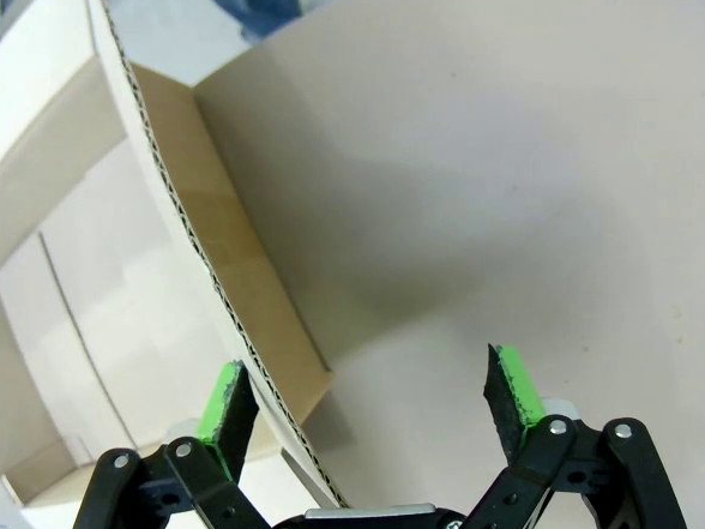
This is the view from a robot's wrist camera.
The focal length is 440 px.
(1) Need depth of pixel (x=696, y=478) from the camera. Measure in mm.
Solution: approx. 249 mm
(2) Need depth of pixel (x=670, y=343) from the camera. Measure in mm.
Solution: approx. 253 mm
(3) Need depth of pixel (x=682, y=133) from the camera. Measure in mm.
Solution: approx. 240 mm
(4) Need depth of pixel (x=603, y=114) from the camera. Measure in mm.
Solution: approx. 255 mm
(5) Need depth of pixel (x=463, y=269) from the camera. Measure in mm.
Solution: approx. 285 mm
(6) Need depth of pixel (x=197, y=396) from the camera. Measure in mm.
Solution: approx. 318 mm
